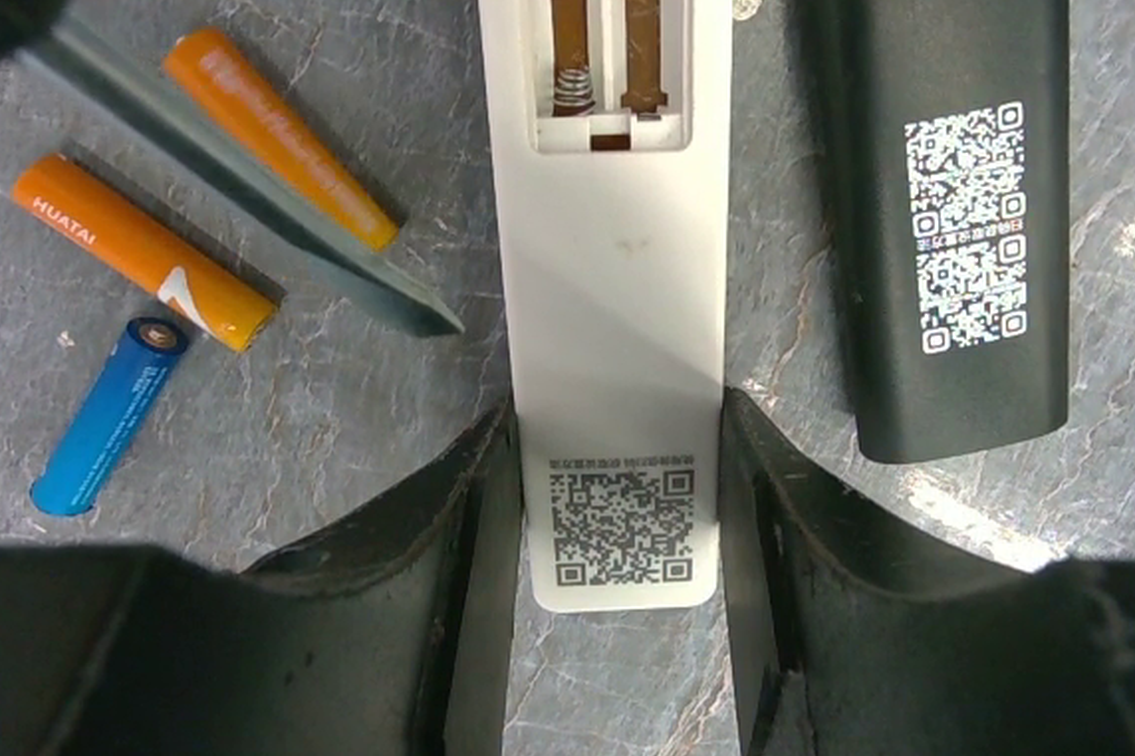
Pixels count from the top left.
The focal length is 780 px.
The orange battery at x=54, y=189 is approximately 0.4 in in width.
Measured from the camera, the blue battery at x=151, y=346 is 5.3 in away.
